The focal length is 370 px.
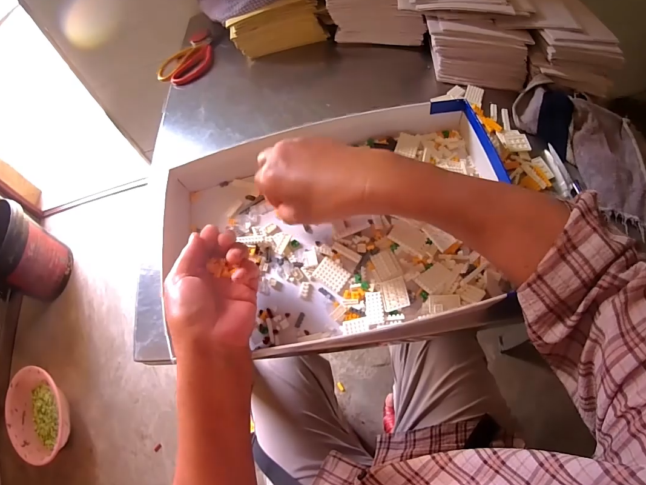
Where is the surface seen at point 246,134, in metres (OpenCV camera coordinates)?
(-0.103, -0.147, 0.484)

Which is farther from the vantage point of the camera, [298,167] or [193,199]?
[193,199]

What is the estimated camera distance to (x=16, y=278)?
1.05 m

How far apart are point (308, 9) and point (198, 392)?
548 mm

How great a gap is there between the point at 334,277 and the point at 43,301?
1509mm

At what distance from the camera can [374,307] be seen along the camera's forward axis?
1.152 feet

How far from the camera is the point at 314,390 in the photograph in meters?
0.54

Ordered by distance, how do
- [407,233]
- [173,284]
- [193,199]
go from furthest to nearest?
[193,199], [407,233], [173,284]

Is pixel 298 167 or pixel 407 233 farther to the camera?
pixel 407 233

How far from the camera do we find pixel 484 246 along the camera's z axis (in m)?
0.27

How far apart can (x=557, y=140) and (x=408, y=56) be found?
284mm

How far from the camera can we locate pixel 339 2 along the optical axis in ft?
1.57

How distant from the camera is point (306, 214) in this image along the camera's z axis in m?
0.32

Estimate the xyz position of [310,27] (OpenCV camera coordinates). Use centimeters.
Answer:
(-1.7, -34.4, 52.6)

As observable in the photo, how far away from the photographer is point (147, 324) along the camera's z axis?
0.39 meters

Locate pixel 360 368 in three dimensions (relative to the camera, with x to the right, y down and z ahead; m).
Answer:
(0.103, 0.344, 0.977)

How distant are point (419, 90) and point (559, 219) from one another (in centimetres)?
33.2

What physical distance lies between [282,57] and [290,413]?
563 millimetres

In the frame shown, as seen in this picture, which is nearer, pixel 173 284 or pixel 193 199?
pixel 173 284

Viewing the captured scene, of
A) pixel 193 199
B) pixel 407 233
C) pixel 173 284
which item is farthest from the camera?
pixel 193 199

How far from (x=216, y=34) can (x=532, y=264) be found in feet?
2.22

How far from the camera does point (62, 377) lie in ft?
3.58

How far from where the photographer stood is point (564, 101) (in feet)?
1.30
